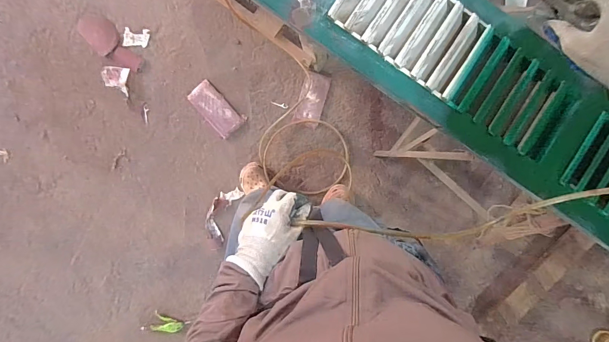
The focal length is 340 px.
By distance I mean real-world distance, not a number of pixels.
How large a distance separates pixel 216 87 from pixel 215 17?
269mm

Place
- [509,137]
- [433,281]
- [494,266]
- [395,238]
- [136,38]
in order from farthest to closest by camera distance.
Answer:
[494,266]
[136,38]
[509,137]
[395,238]
[433,281]

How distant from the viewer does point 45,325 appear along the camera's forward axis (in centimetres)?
132.5

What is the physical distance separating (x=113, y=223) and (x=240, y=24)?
90.2 cm

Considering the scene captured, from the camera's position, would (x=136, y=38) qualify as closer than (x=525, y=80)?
No

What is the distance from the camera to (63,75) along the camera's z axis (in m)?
1.277

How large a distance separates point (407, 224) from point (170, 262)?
95.5cm

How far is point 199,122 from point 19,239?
785 millimetres

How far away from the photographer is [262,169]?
1.283m

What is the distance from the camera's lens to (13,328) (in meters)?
1.315

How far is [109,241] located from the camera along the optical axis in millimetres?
1335

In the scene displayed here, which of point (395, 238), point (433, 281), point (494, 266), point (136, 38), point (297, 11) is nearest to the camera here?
point (433, 281)

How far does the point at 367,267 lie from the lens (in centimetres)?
36.9

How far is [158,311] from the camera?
135.3cm

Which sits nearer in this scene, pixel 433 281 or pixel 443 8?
pixel 433 281

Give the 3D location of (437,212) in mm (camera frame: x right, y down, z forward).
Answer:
(553, 169, 1395)

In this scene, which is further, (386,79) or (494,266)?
(494,266)

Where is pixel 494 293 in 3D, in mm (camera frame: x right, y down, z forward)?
(803, 513, 1425)

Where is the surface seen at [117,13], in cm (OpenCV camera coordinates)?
(-70.5, -60.1, 127.9)

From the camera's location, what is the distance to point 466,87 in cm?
66.2

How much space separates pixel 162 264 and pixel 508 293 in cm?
141.0

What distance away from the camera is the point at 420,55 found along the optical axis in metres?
0.648

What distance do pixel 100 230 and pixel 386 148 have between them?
1147mm
